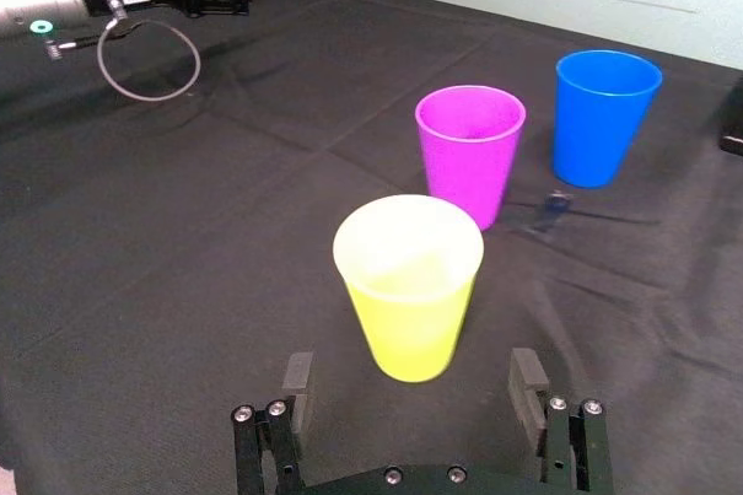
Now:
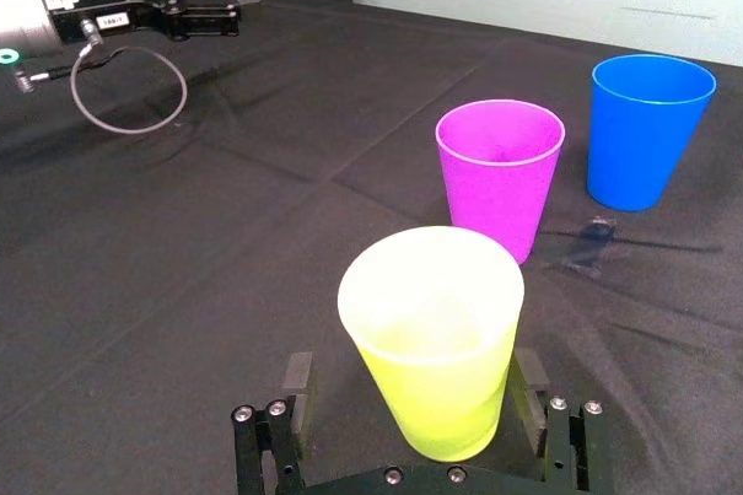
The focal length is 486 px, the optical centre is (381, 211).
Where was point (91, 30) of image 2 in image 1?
[117, 5]
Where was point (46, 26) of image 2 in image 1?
[77, 0]
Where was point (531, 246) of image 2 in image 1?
[496, 214]
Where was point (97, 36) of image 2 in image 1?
[122, 11]
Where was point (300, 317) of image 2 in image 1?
[295, 265]
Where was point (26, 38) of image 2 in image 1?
[59, 11]
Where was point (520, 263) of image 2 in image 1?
[483, 228]
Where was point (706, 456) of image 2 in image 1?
[614, 380]
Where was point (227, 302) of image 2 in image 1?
[234, 251]
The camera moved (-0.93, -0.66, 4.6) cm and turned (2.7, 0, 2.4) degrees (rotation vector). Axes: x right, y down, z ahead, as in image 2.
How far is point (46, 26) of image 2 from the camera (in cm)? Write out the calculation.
In image 1: (77, 0)
Lens distortion: small
With the camera's turn undone = (77, 0) rotated by (-2.7, 0, -2.4) degrees = (75, 39)
Parallax in x = 75 - 46 = 29 px
Pixels from centre = 75 - 381 = -306 px
Depth = (focal length * move right - pixels from centre * move ahead) / parallax = (486 * (-0.93) - (-306) * 4.6) / 29 = (-451.98 - (-1407.6)) / 29 = 955.62 / 29 = 33.0 cm
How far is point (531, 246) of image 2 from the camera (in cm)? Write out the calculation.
In image 1: (496, 214)
Lens distortion: small
With the camera's turn undone = (496, 214) rotated by (-2.7, 0, -2.4) degrees = (497, 232)
Parallax in x = 497 - 531 = -34 px
Pixels from centre = 497 - 381 = 116 px
Depth = (focal length * move right - pixels from centre * move ahead) / parallax = (486 * (-0.93) - 116 * 4.6) / (-34) = (-451.98 - 533.6) / (-34) = -985.58 / (-34) = 29.0 cm
